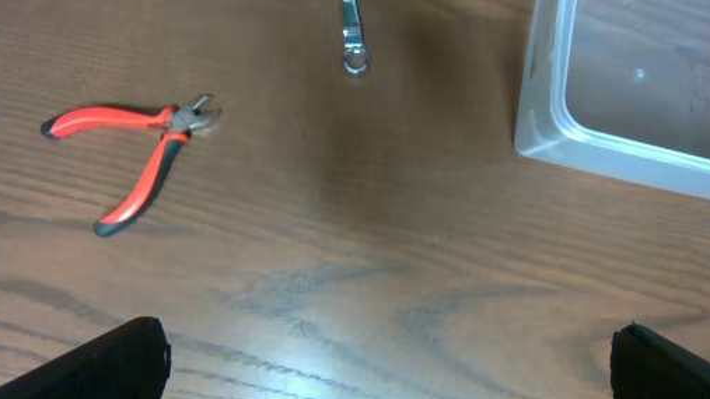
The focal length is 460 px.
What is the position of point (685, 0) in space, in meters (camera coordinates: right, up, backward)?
(0.251, 0.151, -0.320)

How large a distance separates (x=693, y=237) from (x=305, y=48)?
0.305 m

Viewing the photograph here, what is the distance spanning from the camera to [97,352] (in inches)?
3.14

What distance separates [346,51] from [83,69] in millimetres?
179

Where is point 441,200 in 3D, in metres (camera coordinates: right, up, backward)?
(0.059, -0.001, -0.307)

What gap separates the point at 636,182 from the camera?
0.305 metres

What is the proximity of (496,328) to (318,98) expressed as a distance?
19.6cm

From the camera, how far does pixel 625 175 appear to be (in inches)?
11.34

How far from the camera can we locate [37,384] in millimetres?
70

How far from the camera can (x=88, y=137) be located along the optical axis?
31.4 centimetres

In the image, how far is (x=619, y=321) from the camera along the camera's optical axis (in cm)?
29.6

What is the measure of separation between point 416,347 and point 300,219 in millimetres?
113

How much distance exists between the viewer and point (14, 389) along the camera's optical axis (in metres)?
0.068

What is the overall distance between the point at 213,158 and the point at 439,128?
0.506 feet

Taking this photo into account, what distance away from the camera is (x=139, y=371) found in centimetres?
9.0

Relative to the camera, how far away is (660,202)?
30.5 centimetres

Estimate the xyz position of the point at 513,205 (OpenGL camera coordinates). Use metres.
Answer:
(0.109, -0.004, -0.306)

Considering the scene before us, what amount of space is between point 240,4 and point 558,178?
25.5 centimetres

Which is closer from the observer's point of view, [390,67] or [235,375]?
[235,375]
